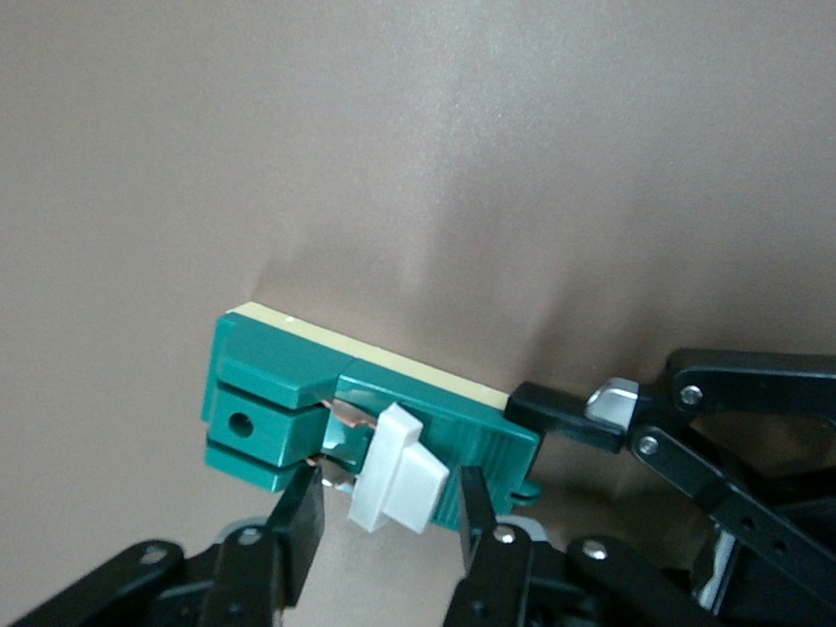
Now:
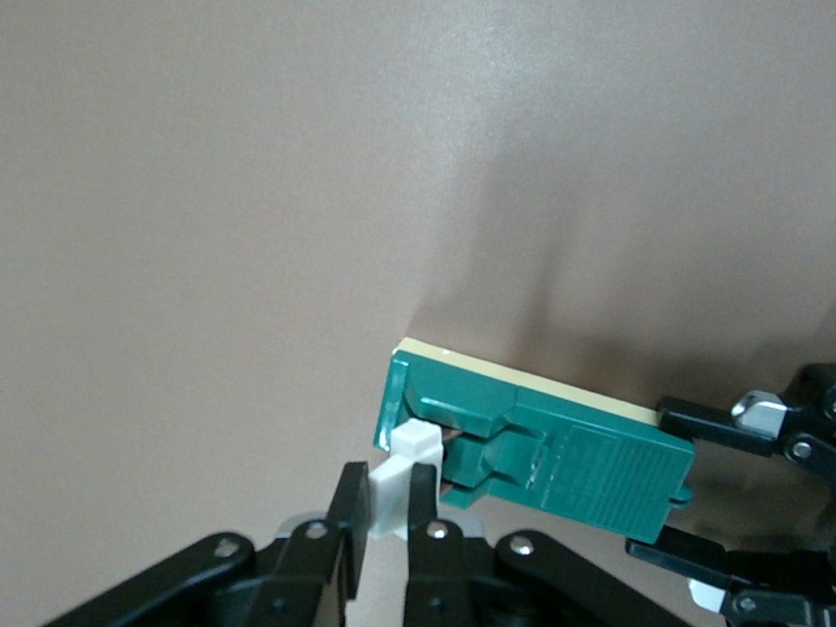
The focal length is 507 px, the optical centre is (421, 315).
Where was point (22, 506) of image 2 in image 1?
out of view
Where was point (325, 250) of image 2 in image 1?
[173, 202]
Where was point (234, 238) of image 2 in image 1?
[82, 185]
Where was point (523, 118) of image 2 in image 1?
[374, 60]
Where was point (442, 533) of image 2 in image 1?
on the gripper
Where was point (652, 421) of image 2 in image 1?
[502, 407]
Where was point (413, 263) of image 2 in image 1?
[261, 219]
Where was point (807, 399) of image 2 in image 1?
[662, 387]
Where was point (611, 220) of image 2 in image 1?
[467, 178]
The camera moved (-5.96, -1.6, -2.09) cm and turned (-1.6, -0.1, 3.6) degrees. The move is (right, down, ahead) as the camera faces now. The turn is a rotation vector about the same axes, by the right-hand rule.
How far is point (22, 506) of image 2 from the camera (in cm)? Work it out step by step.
Same point in image 1: out of view, so can't triangulate
Depth by eye ≈ 30.0 cm
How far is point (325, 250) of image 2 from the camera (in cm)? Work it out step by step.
Same point in image 1: (173, 202)
Lens distortion: small
Without the rotation = (173, 202) rotated by (1.6, 0.1, -3.6) degrees = (165, 203)
Shift in x = 165 - 325 = -160 px
Pixels from centre = 165 - 421 = -256 px
Depth = (focal length * move right - pixels from centre * move ahead) / shift = (507 * (-5.96) - (-256) * (-2.09)) / (-160) = (-3021.72 - 535.04) / (-160) = -3556.76 / (-160) = 22.2 cm
